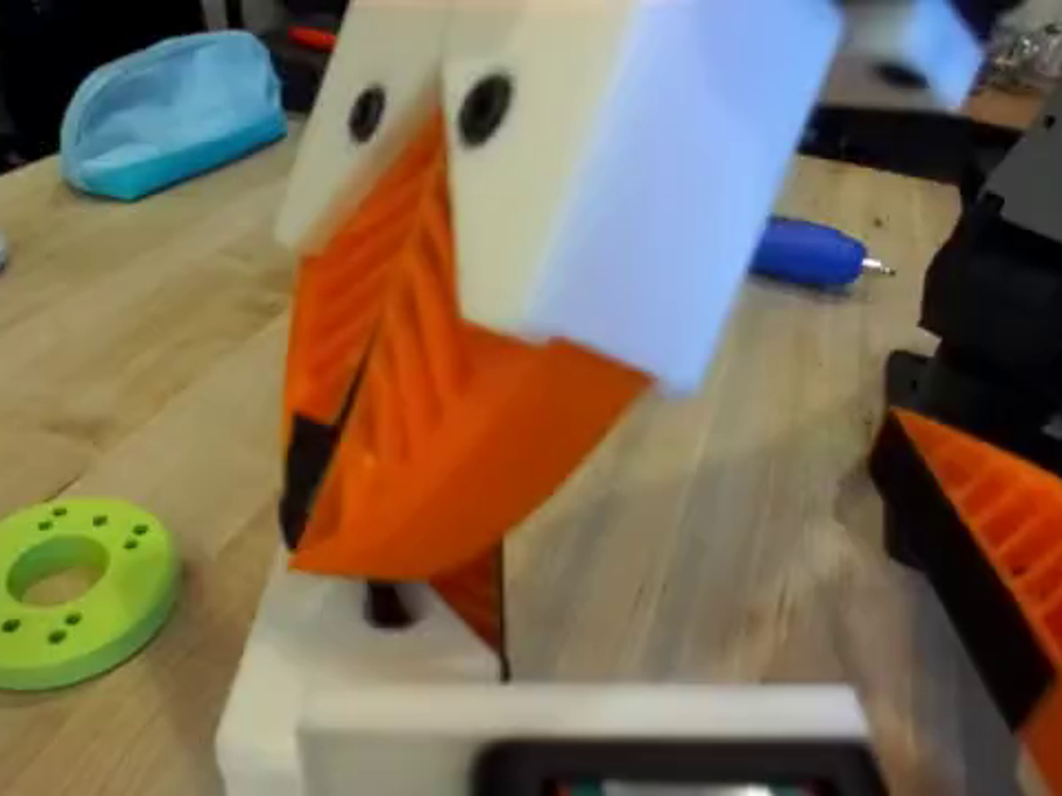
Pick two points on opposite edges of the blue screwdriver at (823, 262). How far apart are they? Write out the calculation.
Physical span ≈ 4.2 cm
Edges: (819, 286), (830, 229)
Span in pixels = √((830 − 819)² + (286 − 229)²) = 58 px
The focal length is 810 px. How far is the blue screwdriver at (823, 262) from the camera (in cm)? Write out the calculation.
Distance = focal length × physical span / span in pixels = 810 × 4.2 / 58 = 58.7 cm
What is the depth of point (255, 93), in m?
0.726
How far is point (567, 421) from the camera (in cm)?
12.1
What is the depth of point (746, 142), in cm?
11.6
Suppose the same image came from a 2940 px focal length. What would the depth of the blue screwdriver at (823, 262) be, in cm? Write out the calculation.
Distance = focal length × physical span / span in pixels = 2940 × 4.2 / 58 = 212.9 cm
